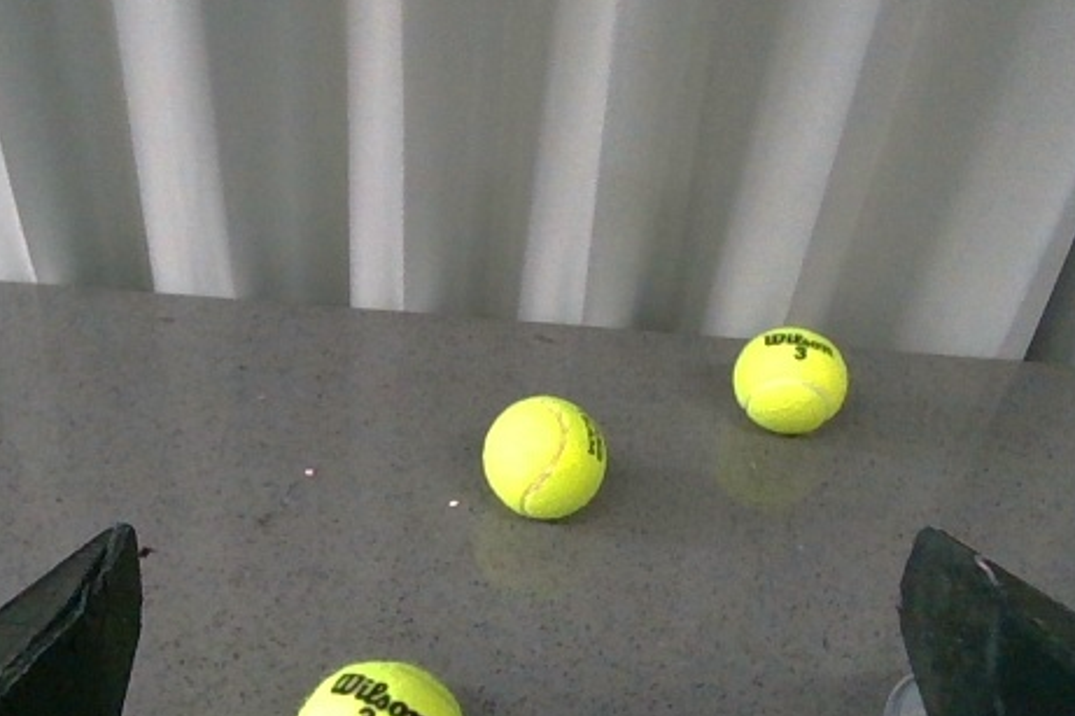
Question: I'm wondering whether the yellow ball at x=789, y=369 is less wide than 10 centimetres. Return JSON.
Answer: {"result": true}

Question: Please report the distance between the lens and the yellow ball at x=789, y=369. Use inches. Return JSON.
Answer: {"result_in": 22.8}

